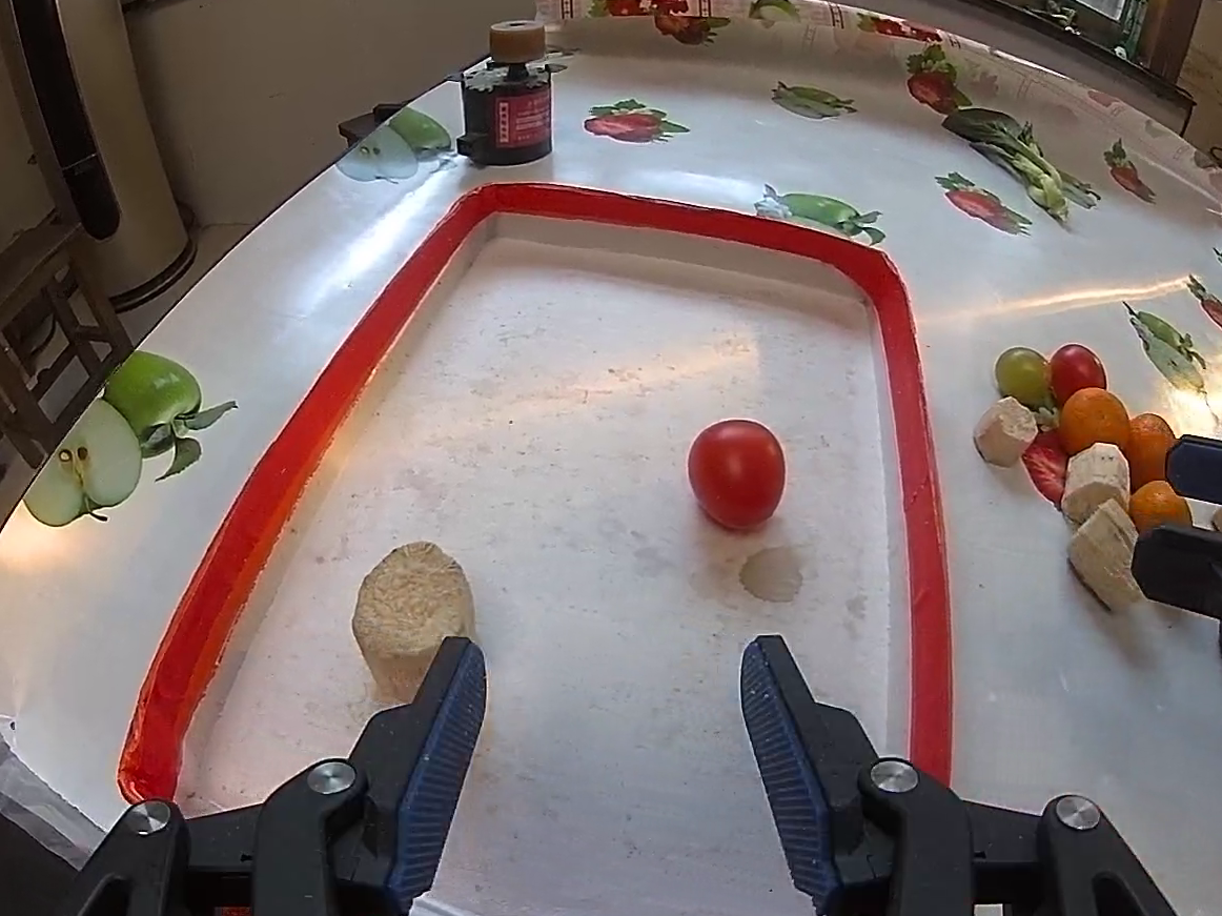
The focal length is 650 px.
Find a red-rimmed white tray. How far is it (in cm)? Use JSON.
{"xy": [902, 385], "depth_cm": 23.5}
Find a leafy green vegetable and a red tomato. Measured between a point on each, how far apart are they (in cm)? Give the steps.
Leafy green vegetable: at (1023, 154), depth ~ 43.7 cm
Red tomato: at (736, 474), depth ~ 19.4 cm
Offset in the image plane ~ 44.2 cm
Depth offset = 43.7 - 19.4 = 24.3 cm
Distance = sqrt(offset in the image plane**2 + depth offset**2) = sqrt(44.2**2 + 24.3**2) = 50.4 cm
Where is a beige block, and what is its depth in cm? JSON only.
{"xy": [413, 606], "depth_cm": 15.8}
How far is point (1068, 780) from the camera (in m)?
0.157
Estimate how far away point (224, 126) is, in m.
1.437
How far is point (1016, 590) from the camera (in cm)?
20.1
